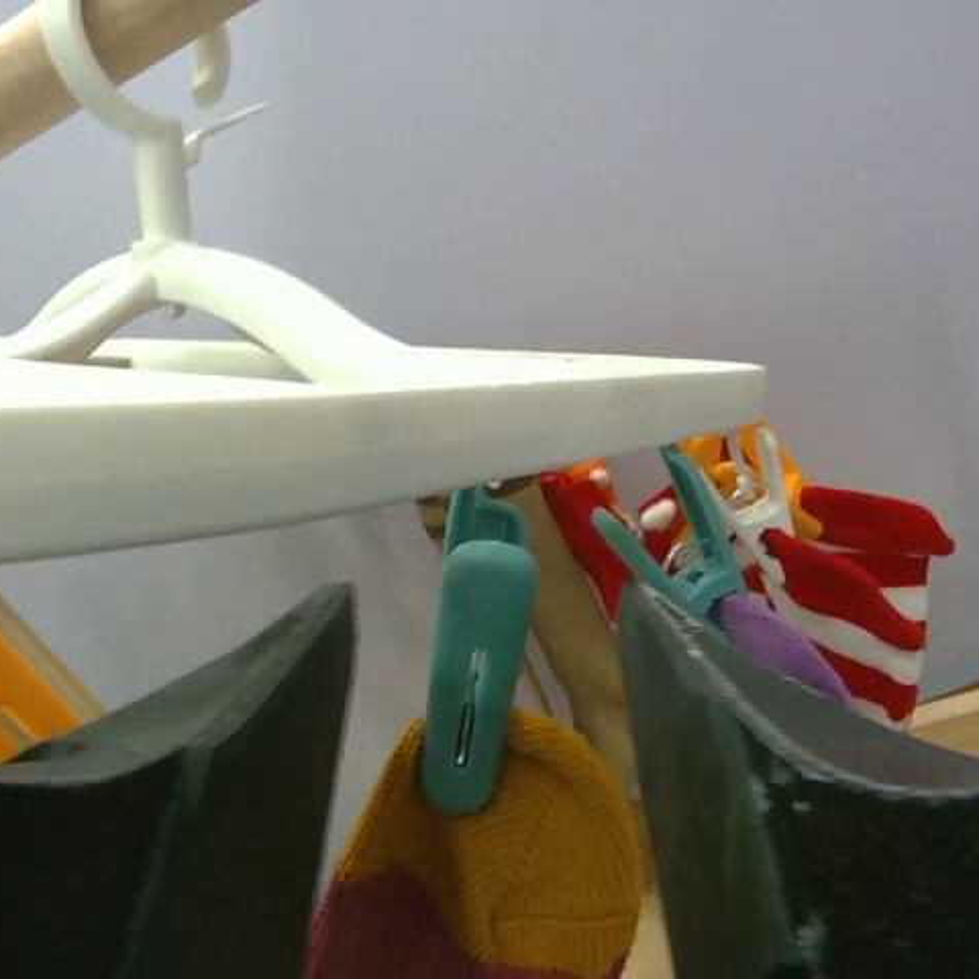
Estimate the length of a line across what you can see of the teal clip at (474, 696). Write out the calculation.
Physical size ≈ 5.7 cm
Edge pixels: (461, 815), (498, 501)
Apparent size = √((498 - 461)² + (815 - 501)²) = 316 px
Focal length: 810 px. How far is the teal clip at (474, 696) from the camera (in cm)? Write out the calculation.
Distance from the camera = focal length × physical size / apparent size = 810 × 5.7 / 316 = 14.6 cm
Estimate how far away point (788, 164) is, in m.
0.466
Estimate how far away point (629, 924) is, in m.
0.150
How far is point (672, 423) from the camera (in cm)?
18.4
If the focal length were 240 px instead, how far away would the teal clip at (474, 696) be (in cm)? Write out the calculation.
Distance from the camera = focal length × physical size / apparent size = 240 × 5.7 / 316 = 4.3 cm
